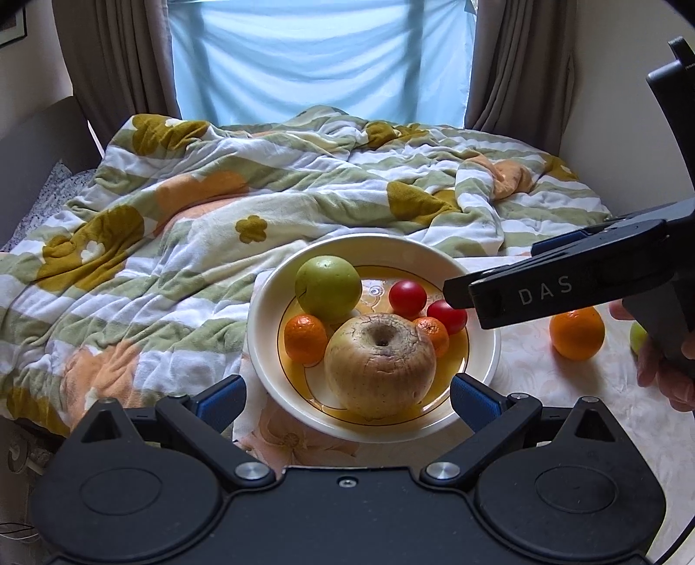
[request] If this image were projected onto a thin screen and watched from in front of the screen, would the green apple at (326, 283) appear to the left or right of the small red fruit at (455, 318)?
[reply] left
[request] To give the green apple at (326, 283) more sideways clearance from the small red fruit at (455, 318), which way should the green apple at (326, 283) be slid in the image, left or right?
[reply] left
